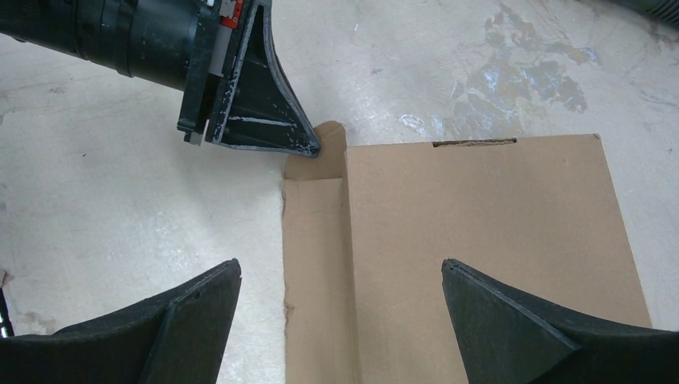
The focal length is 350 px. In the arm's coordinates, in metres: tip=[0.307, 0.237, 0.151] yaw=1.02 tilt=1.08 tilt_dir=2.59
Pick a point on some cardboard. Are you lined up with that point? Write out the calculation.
Cardboard: pixel (503, 204)
Spot straight below the gripper: (343, 269)
Error right in the picture ≈ 0.106 m
Error up in the picture ≈ 0.042 m
Picture right, in the arm's axes = (cos(yaw), sin(yaw)) = (cos(1.02), sin(1.02)) = (0.523, 0.852)
Picture up, in the arm's axes = (-sin(yaw), cos(yaw)) = (-0.852, 0.523)
Move = error right × picture right + error up × picture up = 0.106 × (0.523, 0.852) + 0.042 × (-0.852, 0.523) = (0.020, 0.112) m
Goal = tip + move = (0.307, 0.237) + (0.020, 0.112) = (0.327, 0.349) m
Distance to move = √(0.020² + 0.112²) = 0.114 m
Lined up (within 0.02 m)? 0.114 ≥ 0.02, so no
